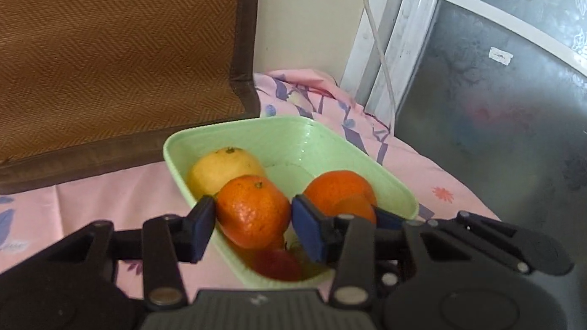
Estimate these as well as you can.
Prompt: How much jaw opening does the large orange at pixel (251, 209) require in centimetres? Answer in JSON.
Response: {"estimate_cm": 3.6}

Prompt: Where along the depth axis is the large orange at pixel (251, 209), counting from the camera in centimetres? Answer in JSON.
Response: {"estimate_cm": 13.6}

